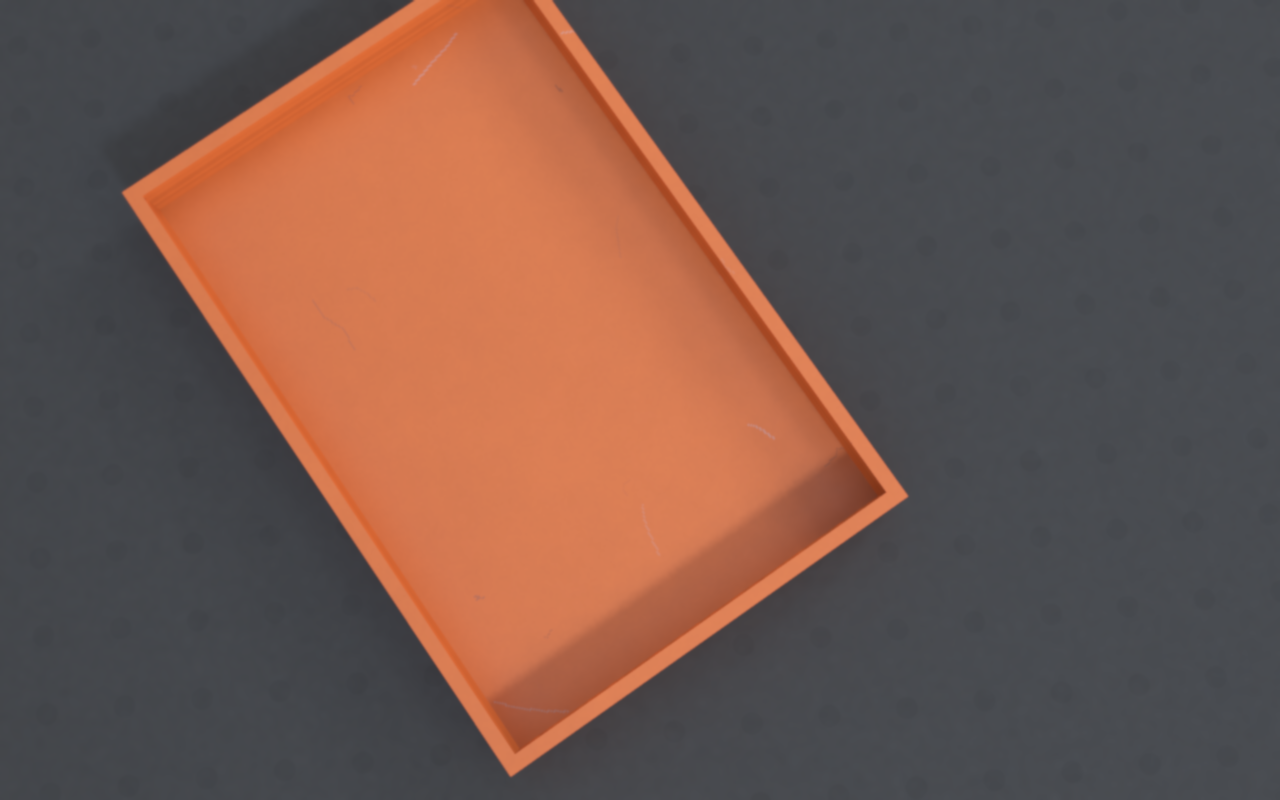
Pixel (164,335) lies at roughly 22.6 centimeters from the camera.
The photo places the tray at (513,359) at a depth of 22.2 centimeters.
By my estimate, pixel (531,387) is 22.1 centimeters from the camera.
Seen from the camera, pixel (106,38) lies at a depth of 23.2 centimeters.
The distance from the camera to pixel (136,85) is 23.1 centimeters.
